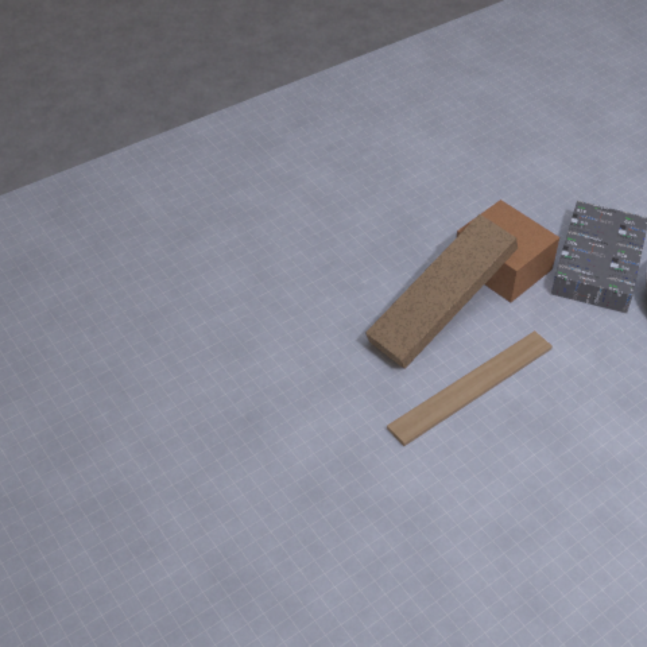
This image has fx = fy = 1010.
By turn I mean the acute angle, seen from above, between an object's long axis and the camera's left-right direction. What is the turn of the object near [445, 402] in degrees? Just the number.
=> 36
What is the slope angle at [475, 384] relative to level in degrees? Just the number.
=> 0
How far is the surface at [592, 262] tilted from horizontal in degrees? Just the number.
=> 0
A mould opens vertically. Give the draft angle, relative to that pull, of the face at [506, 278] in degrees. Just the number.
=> 0
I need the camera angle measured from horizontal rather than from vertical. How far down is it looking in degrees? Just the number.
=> 49
